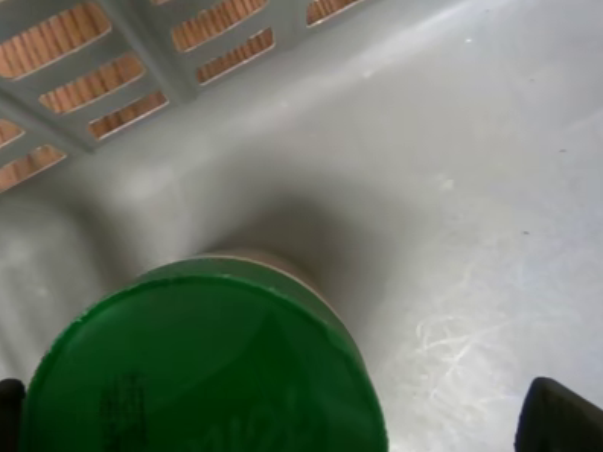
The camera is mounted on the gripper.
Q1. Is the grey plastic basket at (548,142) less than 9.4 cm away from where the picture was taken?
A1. no

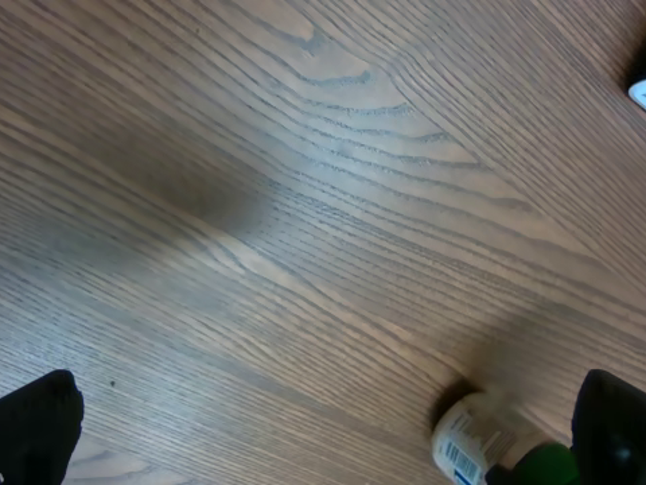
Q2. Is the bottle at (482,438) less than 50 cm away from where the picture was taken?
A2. yes

